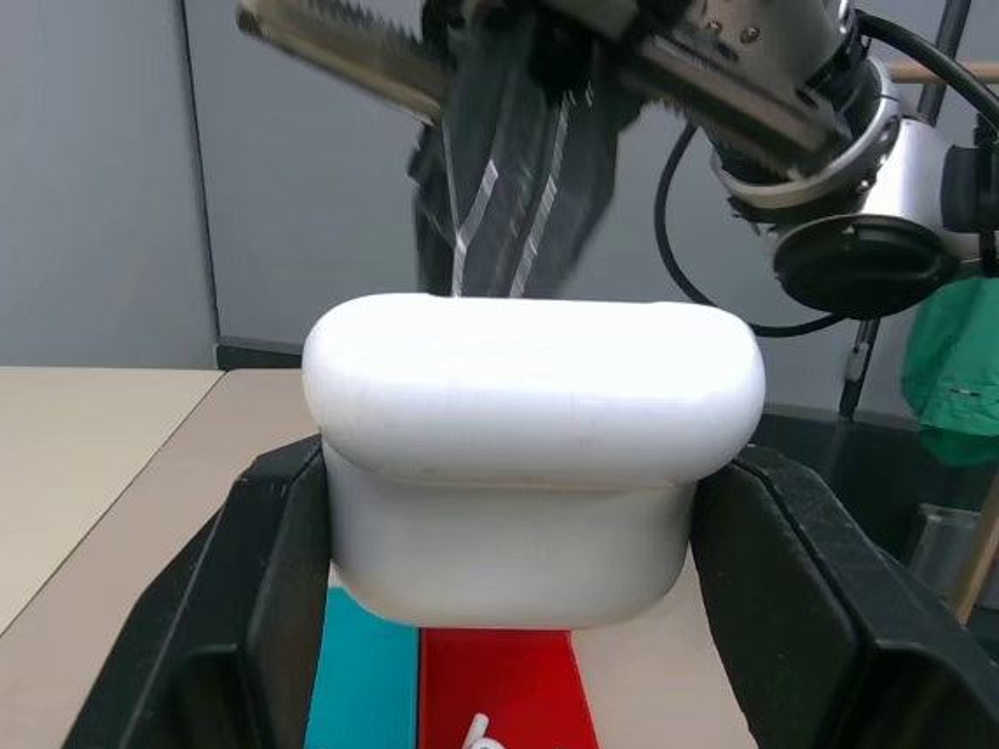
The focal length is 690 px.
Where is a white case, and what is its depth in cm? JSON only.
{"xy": [519, 446], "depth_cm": 7.3}
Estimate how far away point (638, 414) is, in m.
0.07
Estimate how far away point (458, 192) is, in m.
0.10
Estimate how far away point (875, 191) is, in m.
0.27
